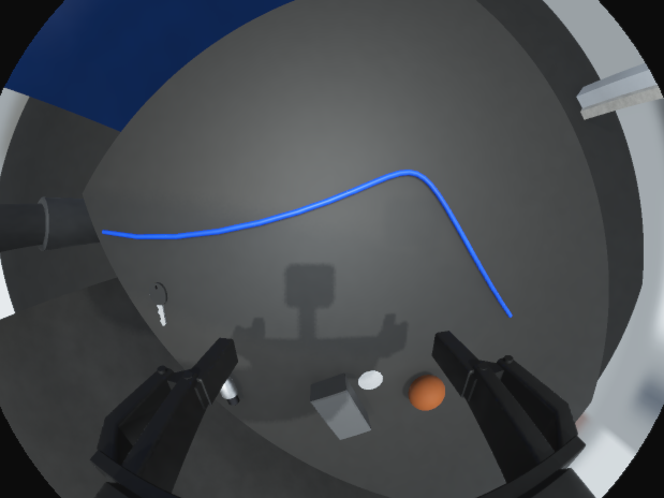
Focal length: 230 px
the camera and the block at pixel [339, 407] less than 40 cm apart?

yes

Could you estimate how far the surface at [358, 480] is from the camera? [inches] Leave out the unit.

9.2

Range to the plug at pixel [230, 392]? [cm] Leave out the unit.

18.3

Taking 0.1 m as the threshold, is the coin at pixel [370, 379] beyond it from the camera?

yes

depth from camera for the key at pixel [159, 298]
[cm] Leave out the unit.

18.3

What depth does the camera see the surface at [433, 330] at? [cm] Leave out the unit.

20.3

